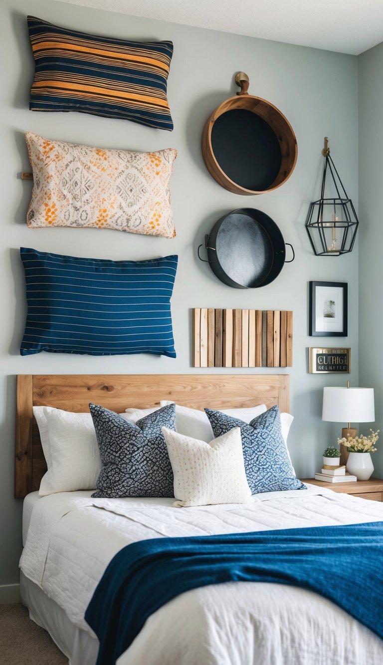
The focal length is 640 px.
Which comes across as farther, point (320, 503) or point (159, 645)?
point (320, 503)

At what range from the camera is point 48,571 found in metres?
2.51

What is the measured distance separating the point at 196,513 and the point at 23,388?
3.76 feet

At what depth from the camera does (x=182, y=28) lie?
3.64 m

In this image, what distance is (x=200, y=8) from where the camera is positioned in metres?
3.46

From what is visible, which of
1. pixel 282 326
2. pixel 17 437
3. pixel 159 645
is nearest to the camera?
pixel 159 645

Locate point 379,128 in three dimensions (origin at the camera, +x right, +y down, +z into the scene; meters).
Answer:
(1.15, -1.25, 3.96)

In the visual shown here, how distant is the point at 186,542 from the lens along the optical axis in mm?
1990

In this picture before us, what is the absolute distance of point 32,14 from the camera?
3.30m

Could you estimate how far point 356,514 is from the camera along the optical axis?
2543 mm

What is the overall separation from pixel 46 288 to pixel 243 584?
6.15 ft

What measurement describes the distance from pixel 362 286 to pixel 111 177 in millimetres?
1759

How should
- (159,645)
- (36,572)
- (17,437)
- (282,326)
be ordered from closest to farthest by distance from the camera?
(159,645)
(36,572)
(17,437)
(282,326)

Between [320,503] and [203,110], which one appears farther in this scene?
[203,110]

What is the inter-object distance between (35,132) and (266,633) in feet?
8.56

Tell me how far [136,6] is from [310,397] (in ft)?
7.90

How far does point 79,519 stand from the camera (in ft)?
8.05

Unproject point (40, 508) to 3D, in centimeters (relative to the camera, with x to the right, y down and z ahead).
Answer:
(-65, 76, 279)

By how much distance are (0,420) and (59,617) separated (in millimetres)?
1056

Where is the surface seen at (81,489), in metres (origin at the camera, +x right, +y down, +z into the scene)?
(-0.51, 0.72, 2.95)

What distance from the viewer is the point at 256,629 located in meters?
1.63

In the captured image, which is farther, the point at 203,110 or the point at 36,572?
the point at 203,110

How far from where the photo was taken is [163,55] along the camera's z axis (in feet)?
11.4
